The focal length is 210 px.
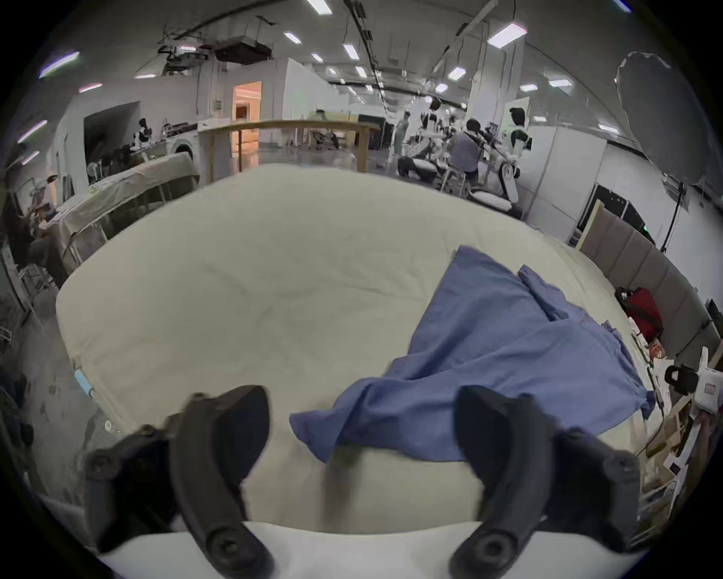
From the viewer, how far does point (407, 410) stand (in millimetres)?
160

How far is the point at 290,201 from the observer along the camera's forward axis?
54.1 centimetres

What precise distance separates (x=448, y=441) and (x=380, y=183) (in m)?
0.919

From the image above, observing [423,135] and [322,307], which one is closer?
[322,307]

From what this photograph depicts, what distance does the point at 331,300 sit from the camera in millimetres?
270

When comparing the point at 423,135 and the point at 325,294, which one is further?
the point at 423,135

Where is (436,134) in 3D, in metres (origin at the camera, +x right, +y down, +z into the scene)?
(1.220, -2.554, 2.777)

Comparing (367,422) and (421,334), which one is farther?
(421,334)

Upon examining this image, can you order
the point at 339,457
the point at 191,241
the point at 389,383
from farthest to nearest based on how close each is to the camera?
1. the point at 191,241
2. the point at 389,383
3. the point at 339,457

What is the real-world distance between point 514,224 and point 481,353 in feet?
3.024

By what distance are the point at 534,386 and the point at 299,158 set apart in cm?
541.1

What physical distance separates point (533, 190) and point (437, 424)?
389.7 cm

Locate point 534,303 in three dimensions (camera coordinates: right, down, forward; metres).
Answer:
(0.330, 0.025, 0.322)

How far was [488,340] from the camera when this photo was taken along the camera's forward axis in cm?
24.2

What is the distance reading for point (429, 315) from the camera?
0.868 feet

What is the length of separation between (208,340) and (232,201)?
49.9cm

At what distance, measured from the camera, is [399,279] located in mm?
325

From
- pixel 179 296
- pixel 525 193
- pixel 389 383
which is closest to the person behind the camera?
pixel 389 383

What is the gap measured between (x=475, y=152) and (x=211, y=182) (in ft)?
10.581

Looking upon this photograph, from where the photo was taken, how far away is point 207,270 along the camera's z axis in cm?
28.1

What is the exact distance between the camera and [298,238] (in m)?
0.384

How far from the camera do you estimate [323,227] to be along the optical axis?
432 millimetres

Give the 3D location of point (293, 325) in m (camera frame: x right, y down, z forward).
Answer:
(-0.076, 0.040, 0.231)
